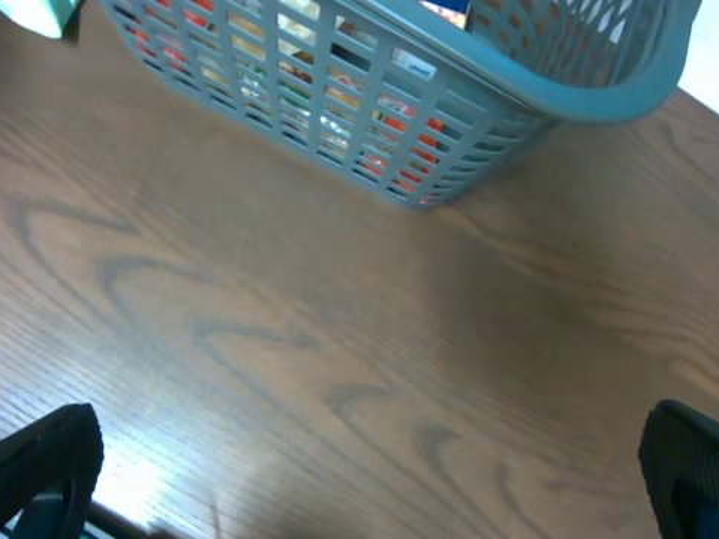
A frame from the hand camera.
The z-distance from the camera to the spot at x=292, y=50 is 32.7 cm.
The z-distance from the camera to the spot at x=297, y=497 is 42.1 cm.
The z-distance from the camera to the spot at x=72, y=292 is 43.0 cm.
